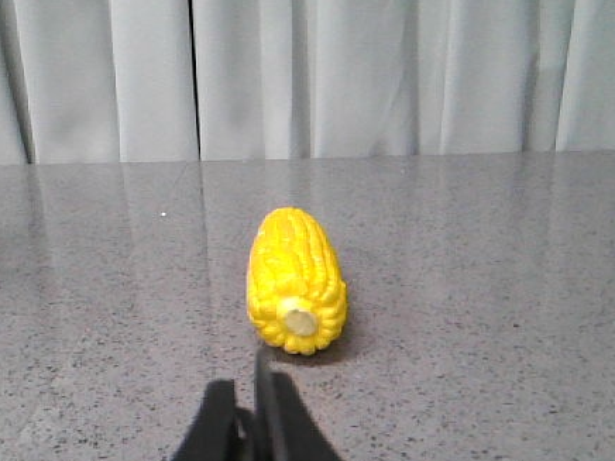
aligned with the corn within 40 mm?
=> No.
